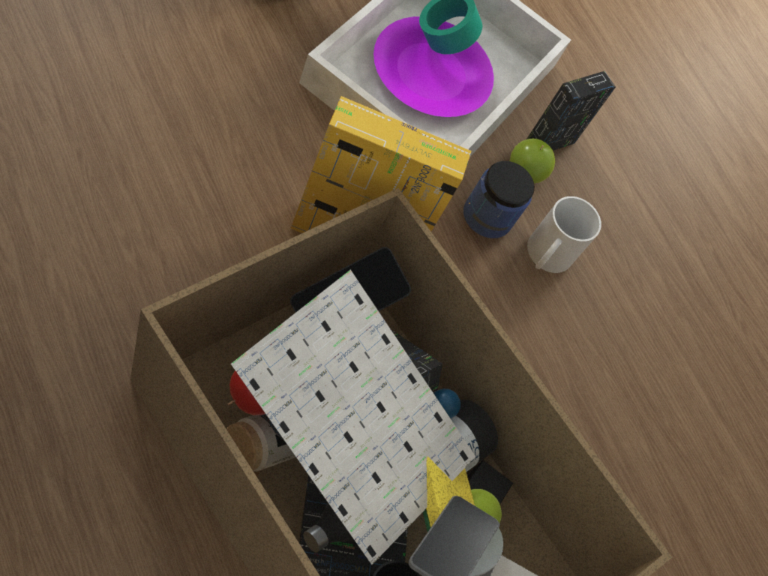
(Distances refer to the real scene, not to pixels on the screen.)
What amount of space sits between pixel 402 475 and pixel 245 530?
0.677 ft

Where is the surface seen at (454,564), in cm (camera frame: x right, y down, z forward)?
(8.3, 32.5, 122.5)

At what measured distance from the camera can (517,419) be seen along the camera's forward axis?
1428 mm

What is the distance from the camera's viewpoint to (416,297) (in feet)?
4.96

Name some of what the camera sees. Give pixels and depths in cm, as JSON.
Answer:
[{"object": "jar", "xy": [499, 199], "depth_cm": 162.8}]

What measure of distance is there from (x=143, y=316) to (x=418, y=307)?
1.406 ft

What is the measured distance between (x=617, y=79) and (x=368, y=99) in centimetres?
55.3

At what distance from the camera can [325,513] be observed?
133.4 centimetres

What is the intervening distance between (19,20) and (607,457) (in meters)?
1.16

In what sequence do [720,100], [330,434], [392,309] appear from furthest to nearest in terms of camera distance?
[720,100] → [392,309] → [330,434]

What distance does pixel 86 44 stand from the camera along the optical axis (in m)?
1.68

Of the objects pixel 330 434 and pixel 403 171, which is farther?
pixel 403 171

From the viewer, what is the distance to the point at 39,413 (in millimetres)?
1387

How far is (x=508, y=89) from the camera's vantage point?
1880 millimetres

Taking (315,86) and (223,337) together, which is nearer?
(223,337)

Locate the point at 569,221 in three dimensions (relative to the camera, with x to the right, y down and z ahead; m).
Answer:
(0.307, -0.110, 1.723)

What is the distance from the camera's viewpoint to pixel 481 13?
1.95 metres

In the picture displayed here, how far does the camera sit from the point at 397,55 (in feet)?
6.04
